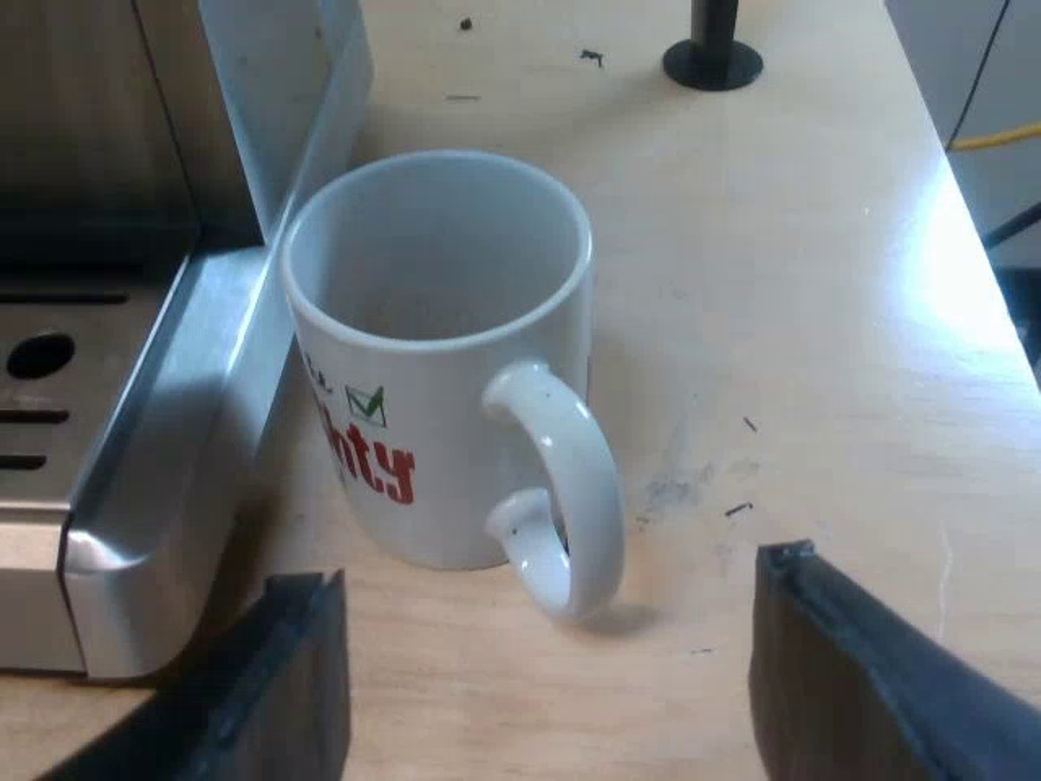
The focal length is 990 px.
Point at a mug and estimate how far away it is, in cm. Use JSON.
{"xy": [426, 383], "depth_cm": 24.3}
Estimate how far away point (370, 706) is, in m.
0.275
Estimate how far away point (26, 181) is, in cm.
31.5
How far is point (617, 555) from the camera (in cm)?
24.3
